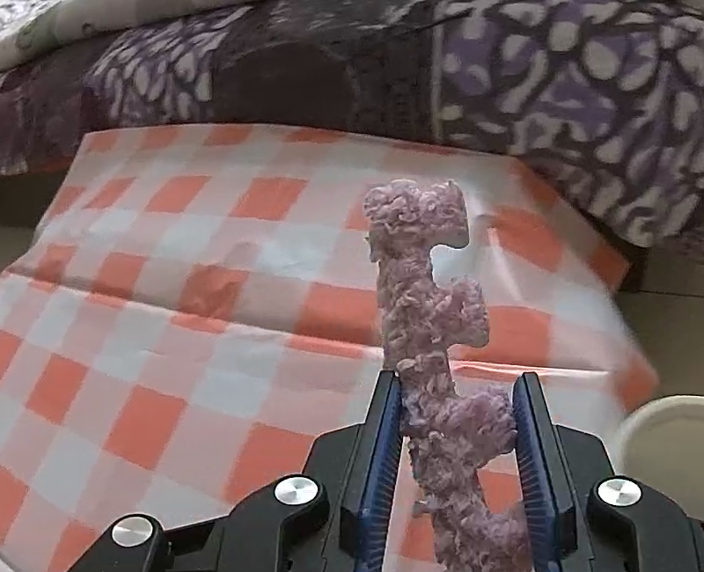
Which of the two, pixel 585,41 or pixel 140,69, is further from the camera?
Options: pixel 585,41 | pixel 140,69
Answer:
pixel 140,69
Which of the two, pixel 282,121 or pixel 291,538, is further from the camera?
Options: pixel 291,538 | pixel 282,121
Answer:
pixel 282,121
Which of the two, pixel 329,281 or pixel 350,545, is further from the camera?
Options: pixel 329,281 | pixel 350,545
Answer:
pixel 329,281
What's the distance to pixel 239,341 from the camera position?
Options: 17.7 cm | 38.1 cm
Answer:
38.1 cm
